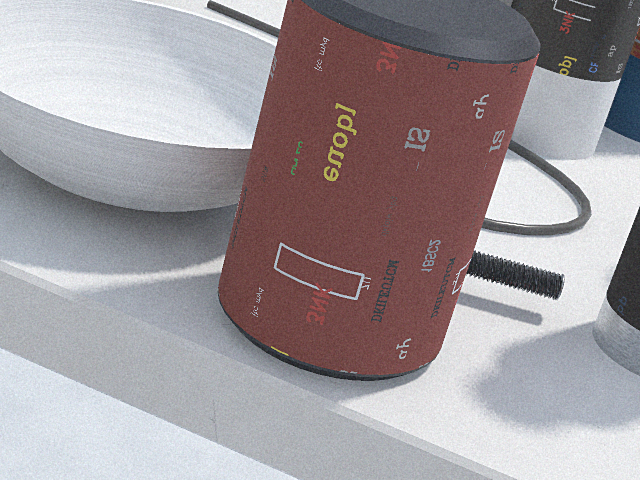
**Say the depth of the surface at column 208, row 168. Answer in centimetres.**
Along the camera's viewing axis, the surface at column 208, row 168 is 42.7 cm out.

**farther from camera: the can @ column 372, row 178 or the bowl @ column 132, row 91?**
Of the can @ column 372, row 178 and the bowl @ column 132, row 91, the one farther from the camera is the bowl.

**Estimate how far the bowl @ column 132, row 91 lies from the can @ column 372, row 178 in the physical scene. Answer in centimetres.**
In the real scene, the can @ column 372, row 178 and the bowl @ column 132, row 91 are separated by 19.6 cm, point to point.

**How far off is the surface at column 147, row 131 from the surface at column 265, row 249? Answer in centimetres.**
A string stretched from the surface at column 265, row 249 to the surface at column 147, row 131 would measure 15.1 cm.

**i need the depth for the surface at column 161, row 126
Answer in centimetres.**
Seen from the camera, the surface at column 161, row 126 lies at a depth of 53.1 cm.

**Find the difference in distance from the camera, the surface at column 626, row 34 versus the surface at column 147, row 131. Answer in centimetres.**
Subtracting the depth of the surface at column 147, row 131 from that of the surface at column 626, row 34 gives 8.5 cm.

**What's the distance to the surface at column 341, row 220 from the camera position? Answer in centimetres.**
Judging by eye, the surface at column 341, row 220 is 37.4 cm from the camera.

